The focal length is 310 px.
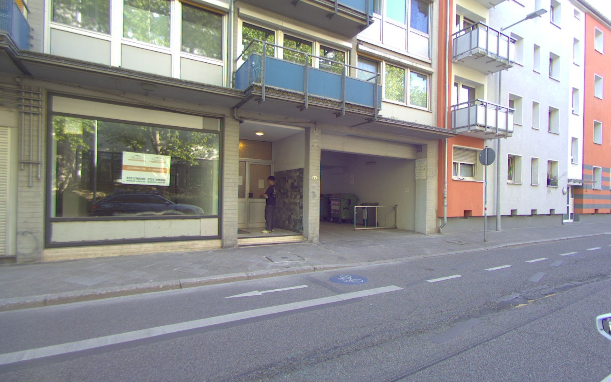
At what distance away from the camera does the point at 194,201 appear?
432 inches

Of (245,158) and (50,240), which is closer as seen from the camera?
(50,240)

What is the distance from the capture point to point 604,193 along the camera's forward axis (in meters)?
20.7

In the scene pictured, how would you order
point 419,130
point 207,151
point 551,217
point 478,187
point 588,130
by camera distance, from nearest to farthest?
point 207,151 → point 419,130 → point 478,187 → point 551,217 → point 588,130

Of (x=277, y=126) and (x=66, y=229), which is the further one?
(x=277, y=126)

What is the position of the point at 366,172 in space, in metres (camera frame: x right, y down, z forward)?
(2.85, -0.99, 15.25)

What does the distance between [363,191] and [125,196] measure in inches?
567

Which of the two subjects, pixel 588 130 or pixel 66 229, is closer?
pixel 66 229

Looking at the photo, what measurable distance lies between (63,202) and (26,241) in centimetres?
527

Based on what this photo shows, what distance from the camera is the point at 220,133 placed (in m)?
8.14

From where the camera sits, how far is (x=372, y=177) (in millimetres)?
14851

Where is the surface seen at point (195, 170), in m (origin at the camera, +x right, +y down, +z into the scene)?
(-3.89, -0.76, 10.89)

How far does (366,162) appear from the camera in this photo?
1525cm

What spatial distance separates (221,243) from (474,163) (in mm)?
11493

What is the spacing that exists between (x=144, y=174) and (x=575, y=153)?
22.7 metres

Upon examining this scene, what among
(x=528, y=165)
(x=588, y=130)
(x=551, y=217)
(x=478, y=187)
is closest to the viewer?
(x=478, y=187)

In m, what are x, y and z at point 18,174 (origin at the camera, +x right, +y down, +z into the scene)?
(-5.66, -0.35, 6.12)

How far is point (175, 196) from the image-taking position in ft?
50.7

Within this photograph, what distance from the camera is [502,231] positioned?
12.9 metres

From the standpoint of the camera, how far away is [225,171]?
817cm

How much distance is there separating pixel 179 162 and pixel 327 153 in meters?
7.12

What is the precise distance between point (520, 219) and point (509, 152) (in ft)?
11.3

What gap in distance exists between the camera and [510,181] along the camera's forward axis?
49.0 ft
